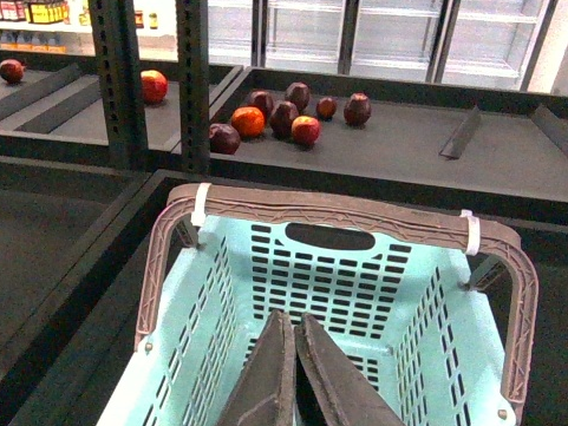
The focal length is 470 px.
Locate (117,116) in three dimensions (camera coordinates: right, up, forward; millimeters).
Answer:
(-310, 180, 859)

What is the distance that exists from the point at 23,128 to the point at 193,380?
100.3 cm

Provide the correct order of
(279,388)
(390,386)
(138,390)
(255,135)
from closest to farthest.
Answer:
(279,388) → (138,390) → (390,386) → (255,135)

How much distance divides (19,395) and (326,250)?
387 mm

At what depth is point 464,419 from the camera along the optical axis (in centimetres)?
38.0

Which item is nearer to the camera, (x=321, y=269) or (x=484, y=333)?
(x=484, y=333)

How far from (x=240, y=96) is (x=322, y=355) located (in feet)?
4.551

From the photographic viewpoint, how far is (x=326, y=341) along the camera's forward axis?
0.279 ft

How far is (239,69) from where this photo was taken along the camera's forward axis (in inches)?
61.11

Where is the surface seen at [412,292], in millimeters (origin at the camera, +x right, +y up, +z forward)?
(153, -95, 574)

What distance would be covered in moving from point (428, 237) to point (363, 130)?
1.046 metres

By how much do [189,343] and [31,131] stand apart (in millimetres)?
1011

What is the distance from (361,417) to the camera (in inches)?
2.69

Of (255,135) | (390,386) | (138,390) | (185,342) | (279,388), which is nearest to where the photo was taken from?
(279,388)

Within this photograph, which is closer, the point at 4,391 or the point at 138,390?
the point at 138,390

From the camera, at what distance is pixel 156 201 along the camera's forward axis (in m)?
0.847

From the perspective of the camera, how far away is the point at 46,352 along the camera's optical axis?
21.22 inches

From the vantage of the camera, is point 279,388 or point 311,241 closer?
point 279,388

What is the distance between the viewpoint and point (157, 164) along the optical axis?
97.1 centimetres

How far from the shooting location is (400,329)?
0.597m

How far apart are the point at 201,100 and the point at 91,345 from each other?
0.452 metres

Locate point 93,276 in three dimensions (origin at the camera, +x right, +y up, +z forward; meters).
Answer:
(-0.268, -0.090, 0.644)

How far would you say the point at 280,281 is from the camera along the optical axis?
23.94 inches
